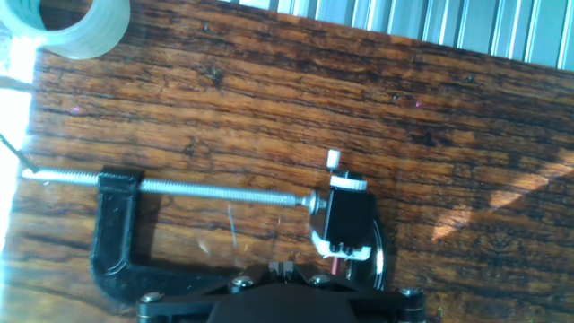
Give me the range from the camera to the surface at (306, 91).
A) 16.9 inches
B) 7.9 inches

A

please estimate depth for the surface at (56, 94)
A) 16.1 inches
B) 23.5 inches

A

Quick check: how far is the surface at (307, 59) from the surface at (542, 220)?
A) 23.8 inches
B) 12.4 inches

B

need distance the surface at (451, 16) to the surface at (365, 202)
A) 9.3 inches
B) 14.6 inches
C) 35.9 inches
D) 22.9 inches

A

how far apart the surface at (56, 94) and the surface at (370, 200)
A) 12.8 inches
B) 43.0 inches
C) 7.0 inches
D) 23.5 inches

A

what is distance of the surface at (542, 220) to the camera
A) 17.8 inches
B) 4.4 inches
C) 8.9 inches
D) 2.2 inches

A

Quick one: the surface at (370, 200) nearer the lens than the surface at (451, 16)?
A) No
B) Yes

B

